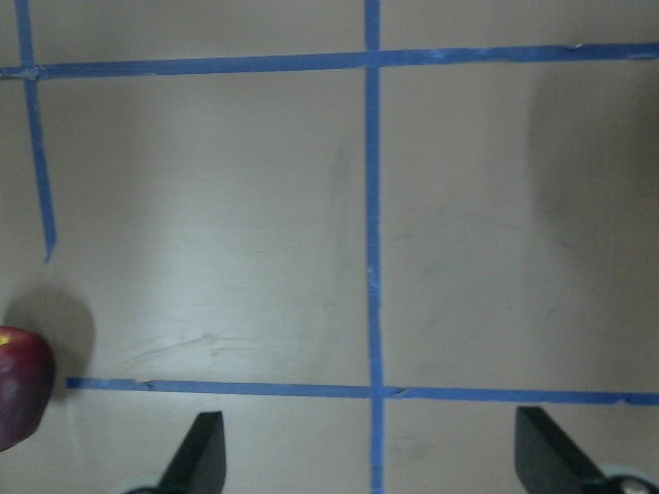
[request] How far past the fingertips, in the pointing direction, is the dark apple? No need to be exact.
[reply] 0.20 m.
[request] which way to nudge the arm for the dark apple, left or right
[reply] Left.
